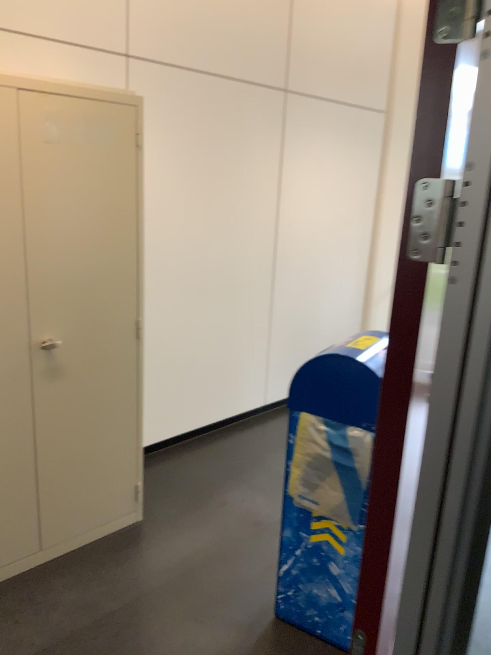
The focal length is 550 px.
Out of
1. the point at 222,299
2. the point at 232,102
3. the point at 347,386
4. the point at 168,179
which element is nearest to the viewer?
the point at 347,386

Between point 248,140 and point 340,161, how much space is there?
89 centimetres

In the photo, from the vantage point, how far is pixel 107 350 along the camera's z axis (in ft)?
7.64

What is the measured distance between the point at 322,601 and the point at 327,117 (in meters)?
2.96

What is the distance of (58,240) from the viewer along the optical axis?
2.06 metres

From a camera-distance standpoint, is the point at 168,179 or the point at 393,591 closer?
the point at 393,591

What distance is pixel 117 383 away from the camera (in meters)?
2.40

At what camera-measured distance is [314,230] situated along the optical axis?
3836mm

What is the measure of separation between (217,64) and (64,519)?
241cm

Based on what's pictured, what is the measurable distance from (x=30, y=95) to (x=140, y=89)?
853 millimetres

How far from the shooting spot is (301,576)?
1987mm

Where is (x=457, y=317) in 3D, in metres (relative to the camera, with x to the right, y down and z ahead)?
(0.31, 0.00, 0.79)

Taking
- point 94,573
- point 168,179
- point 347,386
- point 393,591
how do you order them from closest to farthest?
point 393,591
point 347,386
point 94,573
point 168,179

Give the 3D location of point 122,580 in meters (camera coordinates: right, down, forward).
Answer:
(-0.49, 1.05, 2.21)

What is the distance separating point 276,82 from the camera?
3.30m

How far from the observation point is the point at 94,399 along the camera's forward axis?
2328 mm

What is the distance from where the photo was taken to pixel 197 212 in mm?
3111

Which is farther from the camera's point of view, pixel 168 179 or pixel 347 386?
pixel 168 179

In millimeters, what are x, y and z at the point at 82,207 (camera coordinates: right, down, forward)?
(-621, -431, 2098)

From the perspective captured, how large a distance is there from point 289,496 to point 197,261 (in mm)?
1637

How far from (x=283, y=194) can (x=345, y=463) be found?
2.21 meters

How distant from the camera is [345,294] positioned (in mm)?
4207

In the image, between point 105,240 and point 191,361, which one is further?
point 191,361
